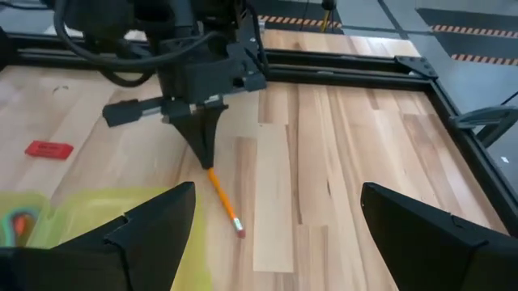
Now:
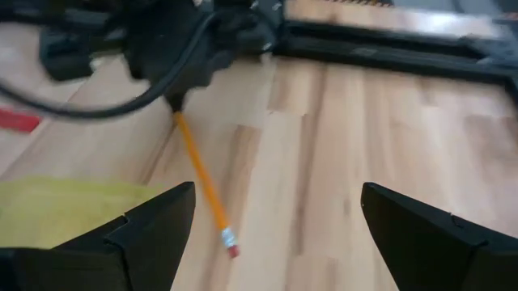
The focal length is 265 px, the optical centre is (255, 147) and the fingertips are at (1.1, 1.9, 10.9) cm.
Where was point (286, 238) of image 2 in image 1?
[289, 214]
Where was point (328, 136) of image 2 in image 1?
[307, 139]
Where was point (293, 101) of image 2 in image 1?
[277, 115]
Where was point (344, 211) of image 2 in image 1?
[328, 191]
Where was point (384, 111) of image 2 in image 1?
[345, 116]
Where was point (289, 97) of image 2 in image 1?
[273, 112]
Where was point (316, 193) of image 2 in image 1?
[305, 180]
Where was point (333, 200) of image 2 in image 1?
[318, 184]
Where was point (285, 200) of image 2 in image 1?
[283, 188]
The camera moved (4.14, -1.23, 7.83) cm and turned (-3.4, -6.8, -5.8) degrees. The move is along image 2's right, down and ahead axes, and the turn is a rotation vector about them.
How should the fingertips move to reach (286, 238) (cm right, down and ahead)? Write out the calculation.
Match in image 1: (289, 214)
Lens distortion: small
Corrected for the turn = (289, 214) rotated by (3.4, 6.8, 5.8) degrees = (315, 203)
Disparity in y = 203 - 238 = -35 px
Pixels from centre = 203 - 147 = 56 px
Depth = (focal length * move down - pixels from centre * move ahead) / disparity = (265 * (-1.23) - 56 * 7.83) / (-35) = (-325.95 - 438.48) / (-35) = -764.43 / (-35) = 21.8 cm
Right of the camera = (x - centre x) * depth / focal length = (286 - 255) * 21.8 / 265 = 2.6 cm
Down from the camera = (y - centre y) * depth / focal length = (238 - 147) * 21.8 / 265 = 7.5 cm
Offset = (right, down, depth) - fingertips = (2.6, 7.5, 21.8) - (1.1, 1.9, 10.9) = (1.5, 5.6, 10.9) cm
If I closed now, would that point be between the fingertips? no
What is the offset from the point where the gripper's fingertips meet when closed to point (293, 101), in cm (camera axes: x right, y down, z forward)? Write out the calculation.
Match in image 1: (277, 115)
Lens distortion: small, but there's too little parallax to triangulate reliably
Estimated depth ~ 31.6 cm
Right of the camera = (x - centre x) * depth / focal length = (293 - 255) * 31.6 / 265 = 4.5 cm
Down from the camera = (y - centre y) * depth / focal length = (101 - 147) * 31.6 / 265 = -5.5 cm
Offset = (right, down, depth) - fingertips = (4.5, -5.5, 31.6) - (1.1, 1.9, 10.9) = (3.4, -7.4, 20.7) cm
If I closed now, would that point be between the fingertips? no
